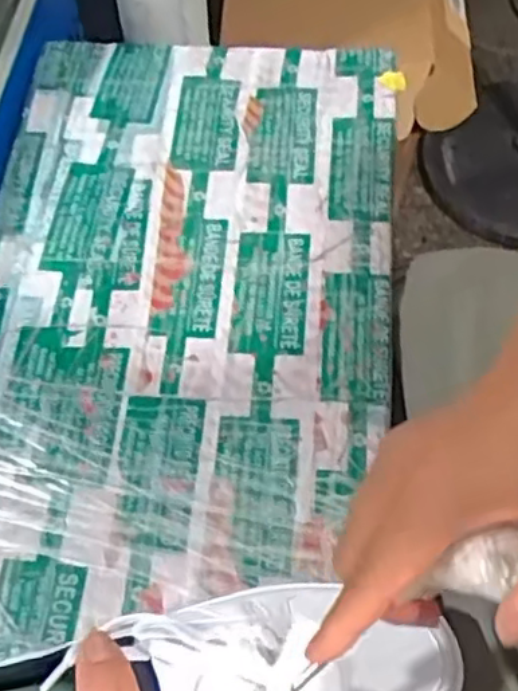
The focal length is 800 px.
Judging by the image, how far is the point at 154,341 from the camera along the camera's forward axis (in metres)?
0.581

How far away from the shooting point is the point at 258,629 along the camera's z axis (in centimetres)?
40.7

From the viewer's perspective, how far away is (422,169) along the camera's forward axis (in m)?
1.524

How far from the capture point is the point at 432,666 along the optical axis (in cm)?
41.7

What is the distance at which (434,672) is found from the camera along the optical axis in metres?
0.415

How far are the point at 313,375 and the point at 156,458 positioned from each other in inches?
4.88

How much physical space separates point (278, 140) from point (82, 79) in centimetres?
19.0

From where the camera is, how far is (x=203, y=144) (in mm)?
679

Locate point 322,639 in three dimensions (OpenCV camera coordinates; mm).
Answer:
(28, 127, 341)

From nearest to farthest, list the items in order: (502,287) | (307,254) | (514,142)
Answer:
(502,287) → (307,254) → (514,142)

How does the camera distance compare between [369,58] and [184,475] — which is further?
[369,58]

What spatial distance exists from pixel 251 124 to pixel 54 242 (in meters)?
0.193

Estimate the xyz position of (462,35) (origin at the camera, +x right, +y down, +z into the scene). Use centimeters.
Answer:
(25.1, -38.0, 100.6)

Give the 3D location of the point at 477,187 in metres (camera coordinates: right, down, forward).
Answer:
(0.408, -0.293, 1.510)

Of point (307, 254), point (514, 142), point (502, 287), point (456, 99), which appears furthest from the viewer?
point (514, 142)

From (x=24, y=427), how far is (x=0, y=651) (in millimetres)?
148

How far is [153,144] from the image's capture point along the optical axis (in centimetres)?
68.3

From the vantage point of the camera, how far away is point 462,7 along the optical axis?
3.360 feet

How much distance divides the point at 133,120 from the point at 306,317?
0.820 ft

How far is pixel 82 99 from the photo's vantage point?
2.312ft

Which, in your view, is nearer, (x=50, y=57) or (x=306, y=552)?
(x=306, y=552)

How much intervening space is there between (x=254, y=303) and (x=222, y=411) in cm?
9.2

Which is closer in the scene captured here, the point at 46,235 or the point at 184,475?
the point at 184,475
